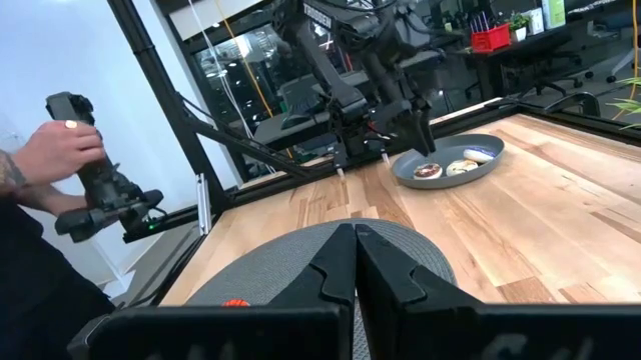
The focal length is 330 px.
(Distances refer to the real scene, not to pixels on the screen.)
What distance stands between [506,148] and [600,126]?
13.3cm

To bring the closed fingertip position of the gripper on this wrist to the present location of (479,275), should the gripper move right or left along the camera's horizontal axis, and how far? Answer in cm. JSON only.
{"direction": "right", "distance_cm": 14.3}

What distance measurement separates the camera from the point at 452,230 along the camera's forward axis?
0.408m

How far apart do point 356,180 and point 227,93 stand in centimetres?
353.0

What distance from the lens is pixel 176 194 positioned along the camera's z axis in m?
3.252

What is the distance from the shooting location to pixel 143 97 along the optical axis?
3.053 metres

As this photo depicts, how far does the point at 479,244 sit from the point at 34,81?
3173 mm

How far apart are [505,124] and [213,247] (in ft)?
2.099

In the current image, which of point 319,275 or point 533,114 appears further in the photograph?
point 533,114

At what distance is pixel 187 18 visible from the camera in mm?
3565

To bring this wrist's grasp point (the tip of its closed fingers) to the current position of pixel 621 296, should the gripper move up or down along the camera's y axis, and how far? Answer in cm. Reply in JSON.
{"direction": "down", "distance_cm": 7.1}

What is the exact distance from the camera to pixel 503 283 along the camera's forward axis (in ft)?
0.997

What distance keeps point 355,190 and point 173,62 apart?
361.9 centimetres

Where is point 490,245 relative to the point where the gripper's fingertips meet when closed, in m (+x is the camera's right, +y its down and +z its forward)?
(0.171, 0.052, 0.249)

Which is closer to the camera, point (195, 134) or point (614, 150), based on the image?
point (614, 150)

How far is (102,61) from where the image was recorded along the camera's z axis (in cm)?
278.5

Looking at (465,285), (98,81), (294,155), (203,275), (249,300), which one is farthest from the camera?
(98,81)

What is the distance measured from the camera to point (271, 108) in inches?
151.79

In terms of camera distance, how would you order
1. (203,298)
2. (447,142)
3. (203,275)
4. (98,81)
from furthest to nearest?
1. (98,81)
2. (447,142)
3. (203,275)
4. (203,298)

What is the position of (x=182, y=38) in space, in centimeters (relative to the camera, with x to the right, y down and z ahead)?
(-161.5, -162.7, 365.3)

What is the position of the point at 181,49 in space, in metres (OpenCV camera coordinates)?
(-1.651, -1.525, 3.711)

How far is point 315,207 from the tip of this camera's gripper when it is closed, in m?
0.515

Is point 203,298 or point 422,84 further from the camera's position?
point 422,84

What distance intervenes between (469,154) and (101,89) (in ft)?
10.447

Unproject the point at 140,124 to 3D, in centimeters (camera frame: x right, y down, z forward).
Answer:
(-172.8, -54.0, 302.0)

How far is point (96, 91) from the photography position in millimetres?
2729

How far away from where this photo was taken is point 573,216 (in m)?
0.355
